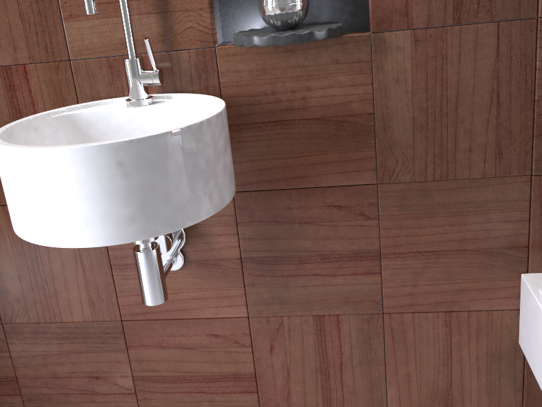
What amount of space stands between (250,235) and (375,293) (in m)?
0.32

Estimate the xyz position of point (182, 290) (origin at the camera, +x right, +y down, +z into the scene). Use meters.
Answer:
(-0.21, 0.21, 1.47)

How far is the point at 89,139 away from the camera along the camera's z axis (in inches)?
49.9

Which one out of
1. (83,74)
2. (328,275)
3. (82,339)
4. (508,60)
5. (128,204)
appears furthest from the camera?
(82,339)

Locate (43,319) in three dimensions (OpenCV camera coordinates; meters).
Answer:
(-0.57, 0.29, 1.54)

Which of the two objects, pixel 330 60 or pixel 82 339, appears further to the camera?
pixel 82 339

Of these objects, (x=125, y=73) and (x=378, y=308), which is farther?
(x=378, y=308)

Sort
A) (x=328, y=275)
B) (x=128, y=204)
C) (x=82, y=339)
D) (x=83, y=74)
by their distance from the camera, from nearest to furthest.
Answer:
1. (x=128, y=204)
2. (x=83, y=74)
3. (x=328, y=275)
4. (x=82, y=339)

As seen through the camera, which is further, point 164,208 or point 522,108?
point 522,108

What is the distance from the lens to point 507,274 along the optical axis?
4.48 ft

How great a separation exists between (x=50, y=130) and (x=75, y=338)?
0.58 metres

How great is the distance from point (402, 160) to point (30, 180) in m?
0.74

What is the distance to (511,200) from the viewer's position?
130 centimetres

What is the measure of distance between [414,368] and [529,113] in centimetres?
64

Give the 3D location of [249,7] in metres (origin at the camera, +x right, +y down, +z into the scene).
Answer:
(-0.05, -0.43, 1.33)

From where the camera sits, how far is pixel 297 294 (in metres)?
1.44

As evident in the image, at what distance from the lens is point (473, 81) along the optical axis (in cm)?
123

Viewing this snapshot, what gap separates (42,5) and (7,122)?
0.91 ft

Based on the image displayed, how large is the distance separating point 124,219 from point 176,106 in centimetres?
34

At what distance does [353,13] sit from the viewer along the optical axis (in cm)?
131

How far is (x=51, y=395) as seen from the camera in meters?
1.62

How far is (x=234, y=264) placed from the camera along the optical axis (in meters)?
1.43

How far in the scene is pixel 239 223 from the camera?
1390mm
